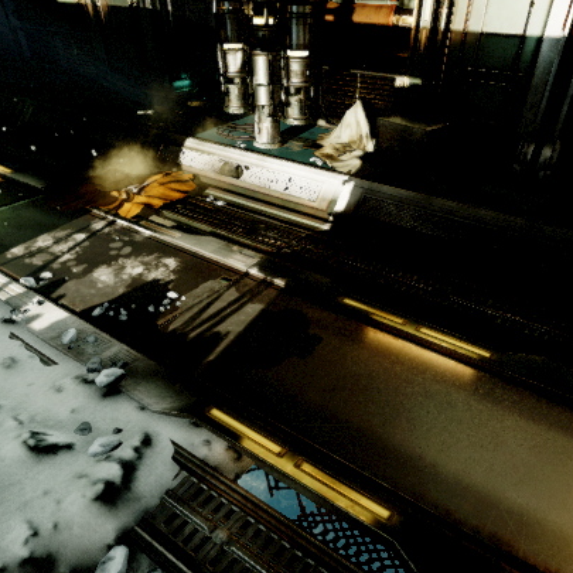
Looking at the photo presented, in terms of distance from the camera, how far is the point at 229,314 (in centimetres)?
410

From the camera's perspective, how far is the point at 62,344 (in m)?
3.71

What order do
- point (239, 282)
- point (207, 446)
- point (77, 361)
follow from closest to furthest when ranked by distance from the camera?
point (207, 446) < point (77, 361) < point (239, 282)

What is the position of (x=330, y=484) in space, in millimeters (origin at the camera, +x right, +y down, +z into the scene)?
(260, 1167, 2512)

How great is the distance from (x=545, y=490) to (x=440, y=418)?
760 mm

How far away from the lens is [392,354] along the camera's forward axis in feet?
11.8

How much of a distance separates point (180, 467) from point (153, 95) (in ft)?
29.5

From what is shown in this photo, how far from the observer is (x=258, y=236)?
5401mm

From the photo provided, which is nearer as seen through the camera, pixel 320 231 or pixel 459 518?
pixel 459 518

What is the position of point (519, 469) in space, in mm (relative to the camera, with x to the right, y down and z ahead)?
(1458, 1136, 2610)

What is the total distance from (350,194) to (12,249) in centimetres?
388

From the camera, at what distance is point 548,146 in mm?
5655

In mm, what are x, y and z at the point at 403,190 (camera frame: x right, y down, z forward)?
(1386, -1089, 5438)

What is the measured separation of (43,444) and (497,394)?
301cm

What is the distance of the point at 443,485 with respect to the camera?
2.53 meters

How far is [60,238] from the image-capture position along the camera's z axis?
5.46 m

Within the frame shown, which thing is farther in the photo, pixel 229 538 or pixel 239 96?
pixel 239 96

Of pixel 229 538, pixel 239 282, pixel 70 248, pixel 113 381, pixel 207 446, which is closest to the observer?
pixel 229 538

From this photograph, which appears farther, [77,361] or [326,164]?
[326,164]

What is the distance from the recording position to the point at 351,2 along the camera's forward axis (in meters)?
7.06

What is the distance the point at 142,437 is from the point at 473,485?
6.76 feet

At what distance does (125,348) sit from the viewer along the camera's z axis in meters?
3.65

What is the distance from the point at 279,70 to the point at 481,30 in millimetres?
2640
